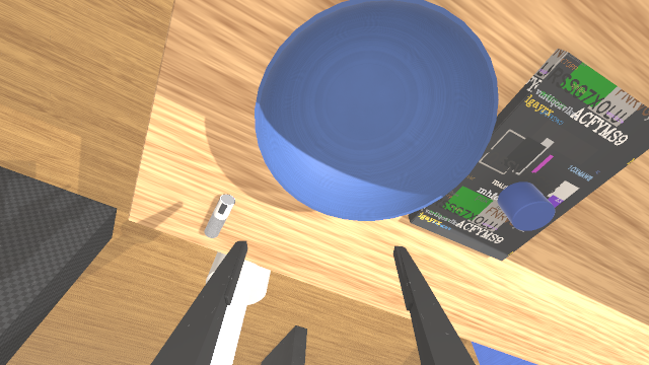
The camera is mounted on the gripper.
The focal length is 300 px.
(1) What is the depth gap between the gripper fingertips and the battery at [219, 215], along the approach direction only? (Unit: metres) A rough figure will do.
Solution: For the fingertips to be even with the battery at [219, 215], the arm must advance 0.18 m.
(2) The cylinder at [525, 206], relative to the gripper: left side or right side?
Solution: In the photo, the cylinder at [525, 206] is found to the right of the gripper.
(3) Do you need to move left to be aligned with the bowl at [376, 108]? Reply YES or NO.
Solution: NO
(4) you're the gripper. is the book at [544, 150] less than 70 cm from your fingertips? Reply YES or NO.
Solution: YES
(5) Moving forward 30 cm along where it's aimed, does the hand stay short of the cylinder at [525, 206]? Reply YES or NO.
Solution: NO
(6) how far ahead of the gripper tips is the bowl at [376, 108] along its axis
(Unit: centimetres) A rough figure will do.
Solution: The forward distance from the fingertips along the gripper's pointing direction to the bowl at [376, 108] is 19 cm.
